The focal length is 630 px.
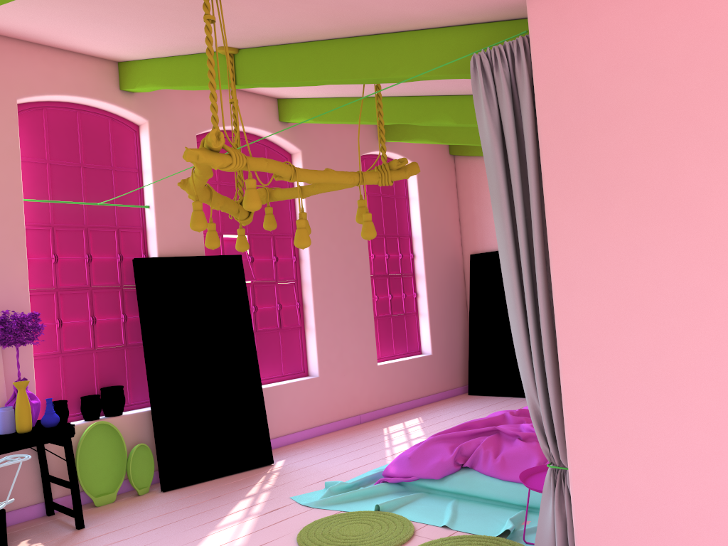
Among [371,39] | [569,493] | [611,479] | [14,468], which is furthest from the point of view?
[14,468]

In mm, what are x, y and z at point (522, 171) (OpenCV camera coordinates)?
(786, -537, 3118)

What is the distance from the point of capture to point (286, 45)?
4.47 metres

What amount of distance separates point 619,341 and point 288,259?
564 centimetres

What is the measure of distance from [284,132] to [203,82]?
2527 mm

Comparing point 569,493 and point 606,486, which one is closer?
point 606,486

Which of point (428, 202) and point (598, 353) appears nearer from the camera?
point (598, 353)

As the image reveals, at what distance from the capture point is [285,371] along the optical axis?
25.2ft

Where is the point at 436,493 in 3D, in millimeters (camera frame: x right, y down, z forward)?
(582, 1717, 5089)

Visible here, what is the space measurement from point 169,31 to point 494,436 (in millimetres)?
3919

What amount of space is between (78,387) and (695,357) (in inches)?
208

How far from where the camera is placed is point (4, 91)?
5.41 m

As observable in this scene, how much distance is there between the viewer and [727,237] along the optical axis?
2.33 meters

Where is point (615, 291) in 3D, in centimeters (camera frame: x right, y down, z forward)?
(104, 5, 262)

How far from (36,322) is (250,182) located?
2845 millimetres

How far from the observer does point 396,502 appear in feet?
15.9

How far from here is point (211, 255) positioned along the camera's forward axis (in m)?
6.62

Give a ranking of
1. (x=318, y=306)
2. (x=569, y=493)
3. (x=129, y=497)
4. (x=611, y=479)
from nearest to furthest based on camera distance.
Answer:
(x=611, y=479)
(x=569, y=493)
(x=129, y=497)
(x=318, y=306)

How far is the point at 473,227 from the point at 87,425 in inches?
257

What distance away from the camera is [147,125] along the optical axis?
6.39 m

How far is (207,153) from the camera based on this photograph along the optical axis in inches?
125

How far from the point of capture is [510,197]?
3.18 metres

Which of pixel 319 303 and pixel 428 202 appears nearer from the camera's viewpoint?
pixel 319 303
